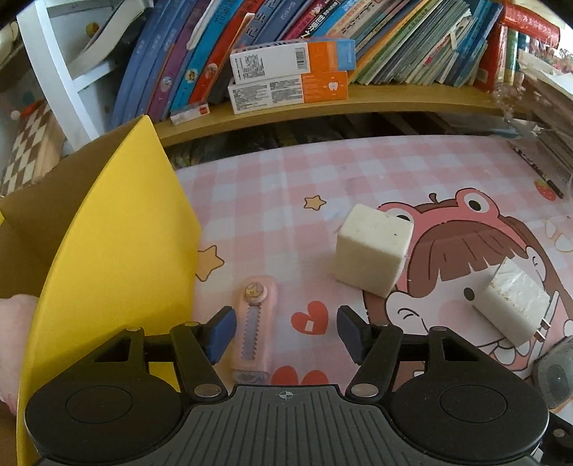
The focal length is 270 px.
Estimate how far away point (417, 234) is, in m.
0.199
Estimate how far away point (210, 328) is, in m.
0.100
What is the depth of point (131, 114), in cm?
31.8
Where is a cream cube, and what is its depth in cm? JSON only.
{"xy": [372, 241], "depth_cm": 13.9}
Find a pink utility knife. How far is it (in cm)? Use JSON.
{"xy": [257, 293], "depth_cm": 16.7}
